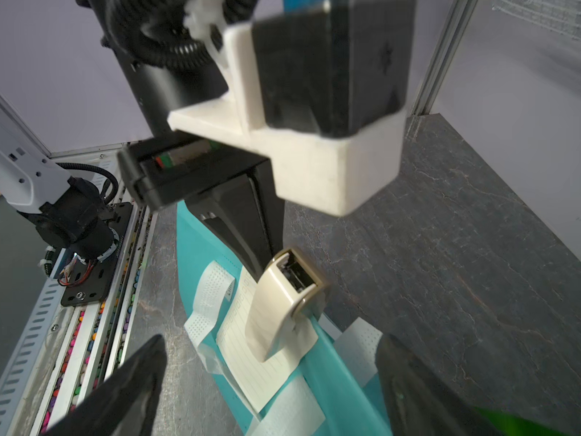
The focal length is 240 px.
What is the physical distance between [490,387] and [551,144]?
0.38m

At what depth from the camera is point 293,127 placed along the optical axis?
6.0 cm

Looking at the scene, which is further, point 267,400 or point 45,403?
point 45,403

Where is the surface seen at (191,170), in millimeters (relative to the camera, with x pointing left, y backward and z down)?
(44, -103, -20)

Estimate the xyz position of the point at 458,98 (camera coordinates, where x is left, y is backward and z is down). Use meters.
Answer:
(-0.389, -0.600, -0.261)

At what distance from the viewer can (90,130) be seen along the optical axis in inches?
23.33

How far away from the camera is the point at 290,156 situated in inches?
2.51

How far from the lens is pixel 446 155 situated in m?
0.57

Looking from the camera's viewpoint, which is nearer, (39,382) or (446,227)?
(39,382)

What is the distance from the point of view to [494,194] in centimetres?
50.6

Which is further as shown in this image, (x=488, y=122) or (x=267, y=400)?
(x=488, y=122)

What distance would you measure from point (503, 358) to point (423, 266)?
0.439 ft

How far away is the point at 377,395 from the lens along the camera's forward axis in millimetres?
135

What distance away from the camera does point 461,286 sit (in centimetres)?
39.9

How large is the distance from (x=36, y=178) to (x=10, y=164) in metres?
0.03

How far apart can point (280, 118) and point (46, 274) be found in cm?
57.3

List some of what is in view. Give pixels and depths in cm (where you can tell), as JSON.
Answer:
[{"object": "cream stapler", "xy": [281, 301], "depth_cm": 12.5}, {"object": "teal bag", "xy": [336, 377]}]

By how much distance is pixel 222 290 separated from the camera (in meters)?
0.19
